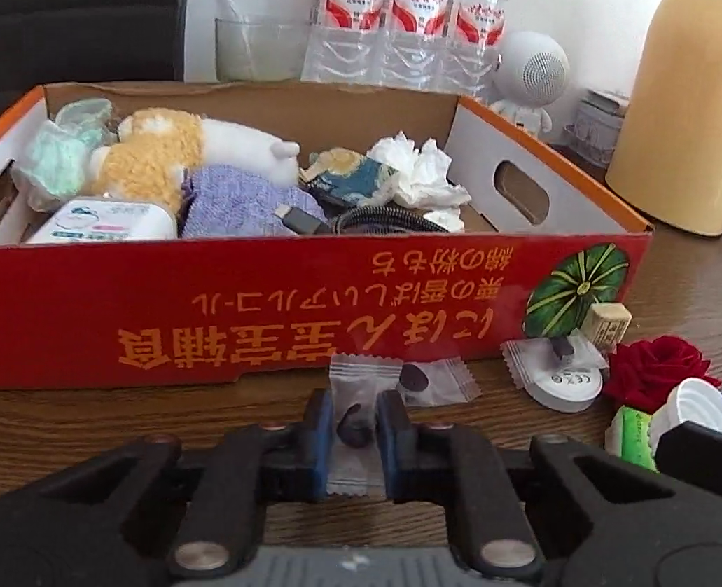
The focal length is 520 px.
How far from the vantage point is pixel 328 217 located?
325mm

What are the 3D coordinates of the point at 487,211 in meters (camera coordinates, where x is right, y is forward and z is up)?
(0.091, 0.365, 0.058)

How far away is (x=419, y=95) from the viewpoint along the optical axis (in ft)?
1.260

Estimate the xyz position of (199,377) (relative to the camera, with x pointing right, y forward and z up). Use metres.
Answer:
(-0.063, 0.198, -0.034)

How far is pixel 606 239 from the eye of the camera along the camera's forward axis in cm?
21.2

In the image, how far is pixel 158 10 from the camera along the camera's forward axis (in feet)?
1.029

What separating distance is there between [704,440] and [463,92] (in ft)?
1.428

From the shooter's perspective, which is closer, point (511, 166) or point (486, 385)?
point (486, 385)

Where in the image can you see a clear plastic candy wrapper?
(352, 429)

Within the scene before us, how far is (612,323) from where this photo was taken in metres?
0.232

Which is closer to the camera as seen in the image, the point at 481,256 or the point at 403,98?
the point at 481,256

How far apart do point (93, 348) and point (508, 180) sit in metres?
0.286

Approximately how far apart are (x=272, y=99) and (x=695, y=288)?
345 millimetres

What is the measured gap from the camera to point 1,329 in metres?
0.157

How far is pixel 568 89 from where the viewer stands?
1.841 feet

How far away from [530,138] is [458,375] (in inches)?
7.00

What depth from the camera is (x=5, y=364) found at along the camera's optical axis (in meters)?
0.168

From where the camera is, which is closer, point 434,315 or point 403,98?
point 434,315
